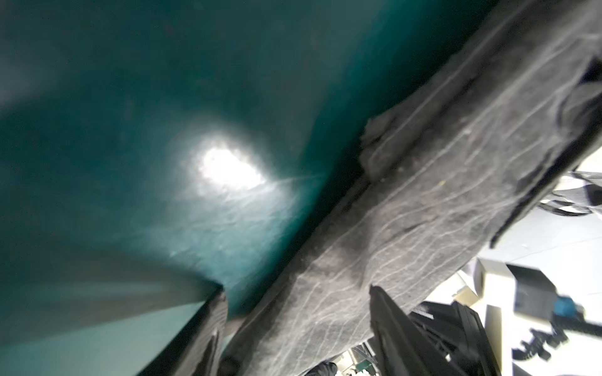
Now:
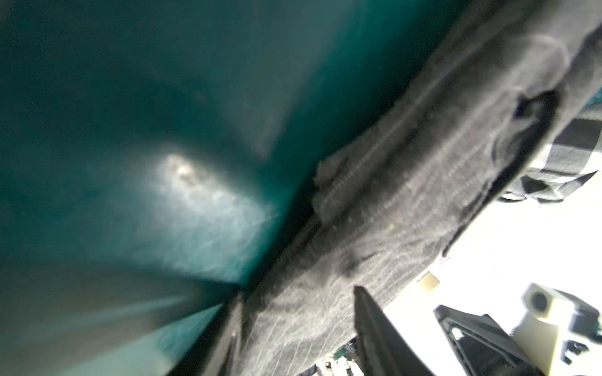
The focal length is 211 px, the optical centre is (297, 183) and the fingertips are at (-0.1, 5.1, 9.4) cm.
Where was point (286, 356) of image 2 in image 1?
[317, 335]
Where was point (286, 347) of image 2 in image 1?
[317, 326]
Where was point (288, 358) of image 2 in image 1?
[319, 337]
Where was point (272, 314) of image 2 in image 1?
[311, 276]
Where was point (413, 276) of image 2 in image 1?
[456, 264]
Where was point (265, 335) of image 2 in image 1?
[302, 299]
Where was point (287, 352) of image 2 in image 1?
[318, 331]
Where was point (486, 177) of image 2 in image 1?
[549, 145]
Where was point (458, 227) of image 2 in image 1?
[512, 208]
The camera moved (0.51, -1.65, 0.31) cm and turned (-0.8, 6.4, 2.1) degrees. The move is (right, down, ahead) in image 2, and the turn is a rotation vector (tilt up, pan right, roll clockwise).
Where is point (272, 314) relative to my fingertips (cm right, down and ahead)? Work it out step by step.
Match in image 1: (311, 276)
Lens distortion: small
Without the rotation = (311, 276) rotated by (0.8, -6.4, -2.1) degrees = (291, 272)
Shift in y = 272 - 314 = -42 px
Pixels from centre = 272 - 183 = 89 px
Depth = (focal length · move down - pixels from centre · move ahead) / shift = (211 · (-1.65) - 89 · 0.31) / (-42) = (-348.15 - 27.59) / (-42) = -375.74 / (-42) = 8.9 cm
Right of the camera ≈ -1.1 cm
Down from the camera ≈ 5.2 cm
From the fingertips = (right, down, depth) - fingertips = (-1.1, 5.2, 8.9) - (-0.1, 5.1, 9.4) = (-1.0, 0.1, -0.5) cm
Between the fingers? yes
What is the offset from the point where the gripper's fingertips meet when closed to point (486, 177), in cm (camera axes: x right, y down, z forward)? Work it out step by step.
Match in image 1: (549, 145)
Lens distortion: small
Without the rotation = (549, 145) rotated by (0.8, -6.4, -2.1) degrees = (498, 139)
Shift in y = 139 - 177 = -38 px
Pixels from centre = 139 - 183 = -44 px
Depth = (focal length · move down - pixels from centre · move ahead) / shift = (211 · (-1.65) - (-44) · 0.31) / (-38) = (-348.15 - (-13.64)) / (-38) = -334.51 / (-38) = 8.8 cm
Right of the camera = (x - centre x) · depth / focal length = (486 - 297) · 8.8 / 211 = 7.9 cm
Down from the camera = (y - centre y) · depth / focal length = (177 - 183) · 8.8 / 211 = -0.3 cm
From the fingertips = (right, down, depth) - fingertips = (7.9, -0.3, 8.8) - (-0.1, 5.1, 9.4) = (8.0, -5.4, -0.6) cm
Between the fingers? no
